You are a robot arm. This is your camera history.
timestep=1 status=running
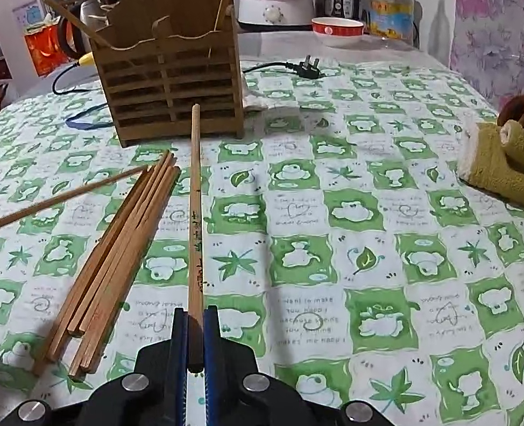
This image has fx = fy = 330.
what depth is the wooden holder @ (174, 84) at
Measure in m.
0.312m
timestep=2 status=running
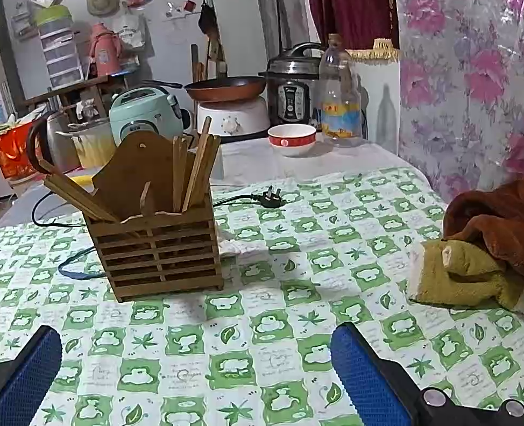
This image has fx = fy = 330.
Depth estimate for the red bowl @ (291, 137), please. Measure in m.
0.767m
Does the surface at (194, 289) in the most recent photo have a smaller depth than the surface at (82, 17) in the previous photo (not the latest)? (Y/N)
Y
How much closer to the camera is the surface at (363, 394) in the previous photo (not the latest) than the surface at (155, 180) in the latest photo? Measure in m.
0.236m
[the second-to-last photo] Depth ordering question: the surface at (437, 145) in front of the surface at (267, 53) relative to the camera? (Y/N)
Y
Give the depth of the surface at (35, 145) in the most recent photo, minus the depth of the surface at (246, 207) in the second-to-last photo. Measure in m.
0.651m
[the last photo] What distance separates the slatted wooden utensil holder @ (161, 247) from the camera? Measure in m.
0.367m
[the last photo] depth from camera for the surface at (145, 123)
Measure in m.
0.873m
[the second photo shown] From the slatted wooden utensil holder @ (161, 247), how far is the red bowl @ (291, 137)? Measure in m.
0.493m
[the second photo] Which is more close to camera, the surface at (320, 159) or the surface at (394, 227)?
The surface at (394, 227)
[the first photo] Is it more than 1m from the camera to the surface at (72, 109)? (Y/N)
N
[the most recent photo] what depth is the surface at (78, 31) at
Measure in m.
1.931m
